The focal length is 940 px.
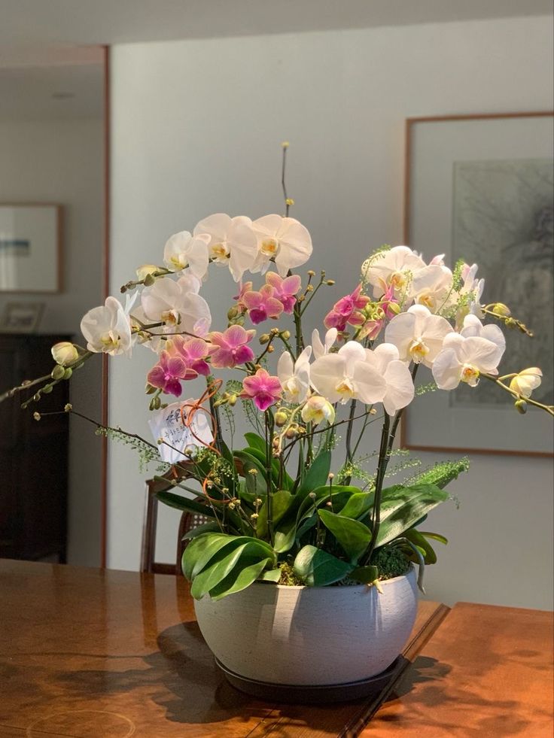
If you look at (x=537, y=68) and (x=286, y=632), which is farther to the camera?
(x=537, y=68)

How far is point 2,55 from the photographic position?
384 centimetres

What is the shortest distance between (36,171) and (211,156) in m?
1.87

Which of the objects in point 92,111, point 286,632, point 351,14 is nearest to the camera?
point 286,632

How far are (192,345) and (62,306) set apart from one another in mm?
4043

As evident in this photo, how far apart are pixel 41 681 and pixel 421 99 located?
2589 mm

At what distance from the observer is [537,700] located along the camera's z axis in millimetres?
1401

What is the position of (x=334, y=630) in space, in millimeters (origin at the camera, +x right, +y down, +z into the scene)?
(76, 344, 1237)

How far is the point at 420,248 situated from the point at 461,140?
405 mm

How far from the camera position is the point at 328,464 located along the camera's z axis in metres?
1.33

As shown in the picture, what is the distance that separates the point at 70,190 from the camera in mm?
5070

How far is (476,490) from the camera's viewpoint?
3379 millimetres

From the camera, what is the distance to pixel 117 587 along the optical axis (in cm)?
197

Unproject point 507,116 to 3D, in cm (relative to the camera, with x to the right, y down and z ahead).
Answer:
(80, -88, 327)

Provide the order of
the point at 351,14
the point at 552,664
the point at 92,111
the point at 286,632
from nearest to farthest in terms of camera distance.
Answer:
the point at 286,632 → the point at 552,664 → the point at 351,14 → the point at 92,111

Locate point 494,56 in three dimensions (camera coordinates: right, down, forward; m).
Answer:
(0.76, -1.10, 3.29)

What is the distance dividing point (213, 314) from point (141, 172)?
2.09ft

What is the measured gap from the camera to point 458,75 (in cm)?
333

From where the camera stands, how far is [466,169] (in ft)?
11.0

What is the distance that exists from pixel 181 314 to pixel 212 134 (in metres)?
2.49

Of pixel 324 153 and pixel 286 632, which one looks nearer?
pixel 286 632

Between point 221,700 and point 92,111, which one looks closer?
point 221,700

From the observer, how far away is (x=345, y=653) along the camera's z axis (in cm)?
125
